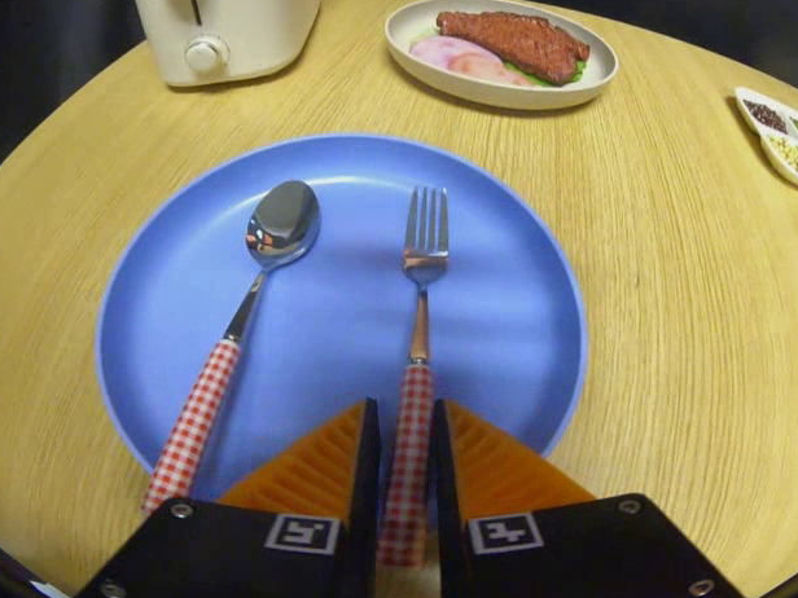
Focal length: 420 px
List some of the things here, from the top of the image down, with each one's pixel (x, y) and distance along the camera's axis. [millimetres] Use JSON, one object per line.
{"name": "cooked meat steak", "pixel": [533, 44], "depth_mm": 324}
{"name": "spoon with checkered handle", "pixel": [284, 224], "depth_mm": 204}
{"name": "fork with checkered handle", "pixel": [425, 256], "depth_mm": 199}
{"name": "blue plate", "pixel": [330, 328], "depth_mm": 185}

